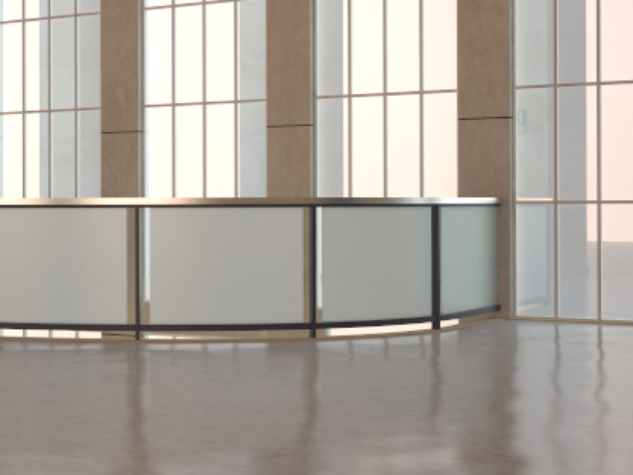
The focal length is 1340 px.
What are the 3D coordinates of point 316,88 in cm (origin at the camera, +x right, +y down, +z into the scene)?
(-1, -236, 2134)

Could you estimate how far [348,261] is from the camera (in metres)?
17.0

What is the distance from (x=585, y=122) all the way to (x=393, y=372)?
7.25 meters

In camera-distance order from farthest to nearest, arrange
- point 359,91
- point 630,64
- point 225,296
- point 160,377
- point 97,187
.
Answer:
point 97,187 → point 359,91 → point 630,64 → point 225,296 → point 160,377

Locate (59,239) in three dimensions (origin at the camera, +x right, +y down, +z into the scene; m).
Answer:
(-3.18, 0.02, 16.49)

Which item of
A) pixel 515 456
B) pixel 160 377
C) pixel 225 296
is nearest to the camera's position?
pixel 515 456

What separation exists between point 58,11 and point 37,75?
1.22m

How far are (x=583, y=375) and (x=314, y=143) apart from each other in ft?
29.0

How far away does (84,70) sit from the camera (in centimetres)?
2348

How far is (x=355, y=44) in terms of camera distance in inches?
828

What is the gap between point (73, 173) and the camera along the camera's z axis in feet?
77.5

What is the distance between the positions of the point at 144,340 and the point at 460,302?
4641mm

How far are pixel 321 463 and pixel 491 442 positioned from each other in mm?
1469

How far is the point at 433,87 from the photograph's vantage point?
20455 millimetres

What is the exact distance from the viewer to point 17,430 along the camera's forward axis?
9.93 metres

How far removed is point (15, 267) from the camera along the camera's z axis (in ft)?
54.5

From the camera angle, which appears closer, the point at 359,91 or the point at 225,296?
the point at 225,296

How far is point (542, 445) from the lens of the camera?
9.54 meters

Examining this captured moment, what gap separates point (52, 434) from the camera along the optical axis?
9753 mm

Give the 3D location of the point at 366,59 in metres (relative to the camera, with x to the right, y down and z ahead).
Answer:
(0.77, -2.77, 20.96)

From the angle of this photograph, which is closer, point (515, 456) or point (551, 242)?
point (515, 456)

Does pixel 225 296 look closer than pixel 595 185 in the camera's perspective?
Yes

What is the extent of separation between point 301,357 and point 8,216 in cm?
439
